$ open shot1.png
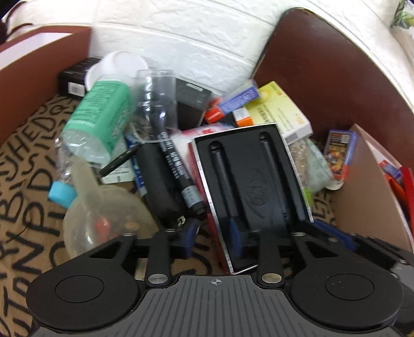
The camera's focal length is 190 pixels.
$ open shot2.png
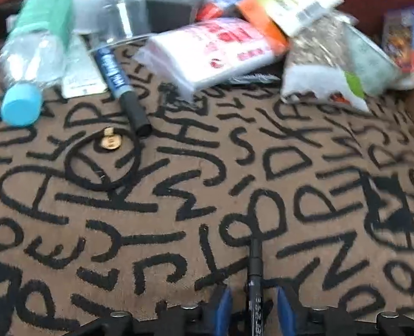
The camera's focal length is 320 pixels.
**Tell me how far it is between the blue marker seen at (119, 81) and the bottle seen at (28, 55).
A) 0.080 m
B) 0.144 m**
A) 0.080 m

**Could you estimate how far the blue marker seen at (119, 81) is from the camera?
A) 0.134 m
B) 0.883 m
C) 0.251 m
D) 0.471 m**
C) 0.251 m

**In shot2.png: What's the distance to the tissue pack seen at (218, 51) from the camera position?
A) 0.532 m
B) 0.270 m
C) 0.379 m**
B) 0.270 m

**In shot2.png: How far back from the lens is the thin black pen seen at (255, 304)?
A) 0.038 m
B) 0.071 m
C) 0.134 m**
C) 0.134 m

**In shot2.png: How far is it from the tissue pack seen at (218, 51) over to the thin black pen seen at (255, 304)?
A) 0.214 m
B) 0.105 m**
A) 0.214 m

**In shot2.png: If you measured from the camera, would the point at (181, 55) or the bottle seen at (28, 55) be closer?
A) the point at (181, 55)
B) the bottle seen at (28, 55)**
B) the bottle seen at (28, 55)

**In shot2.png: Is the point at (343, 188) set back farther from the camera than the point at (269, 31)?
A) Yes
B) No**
B) No

